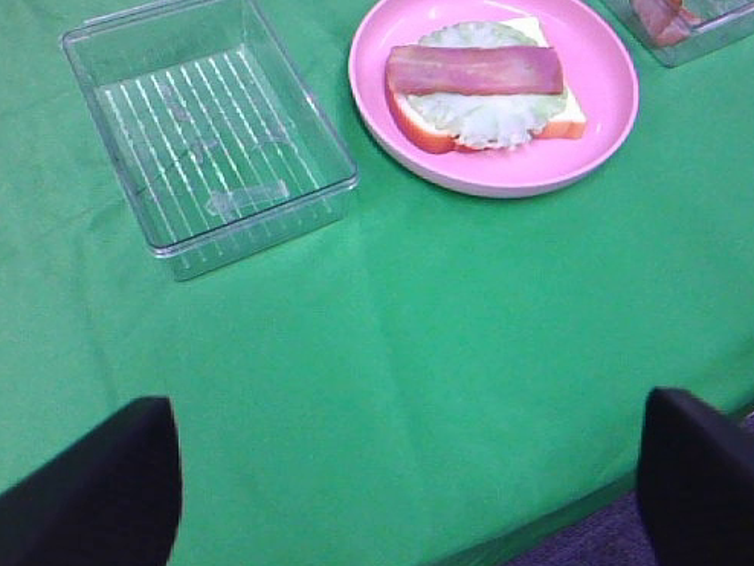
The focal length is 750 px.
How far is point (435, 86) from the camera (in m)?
0.533
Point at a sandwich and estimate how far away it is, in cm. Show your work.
Pixel: (480, 86)
Opposite edges: (388, 101), (561, 73)
Size in the image = √((561 - 388)² + (101 - 73)²) = 175 px
Physical size ≈ 12.7 cm
Distance = focal length × physical size / size in the image = 750 × 12.7 / 175 = 54.4 cm
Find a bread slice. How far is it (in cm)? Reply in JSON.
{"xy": [568, 124], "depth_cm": 54.1}
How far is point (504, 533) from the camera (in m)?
0.419
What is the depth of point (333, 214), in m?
0.492
